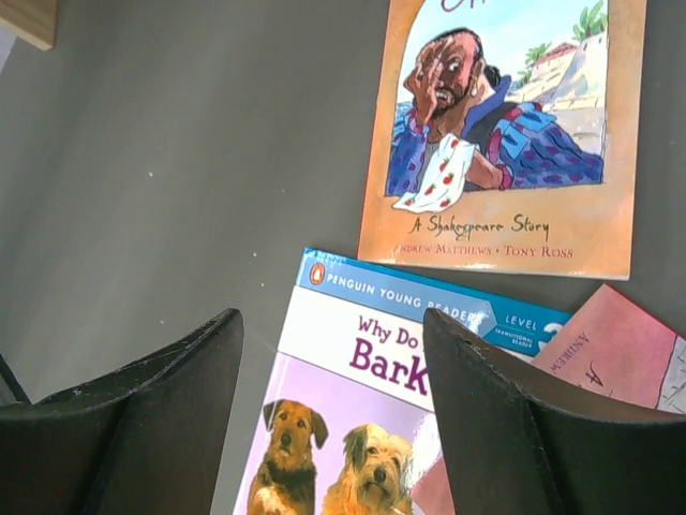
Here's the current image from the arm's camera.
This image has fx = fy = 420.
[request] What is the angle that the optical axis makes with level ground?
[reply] About 62 deg.
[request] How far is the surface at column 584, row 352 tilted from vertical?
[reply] About 86 deg.
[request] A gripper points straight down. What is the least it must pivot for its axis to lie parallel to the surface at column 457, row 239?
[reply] About 81 deg.
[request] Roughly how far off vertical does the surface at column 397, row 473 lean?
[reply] About 89 deg.
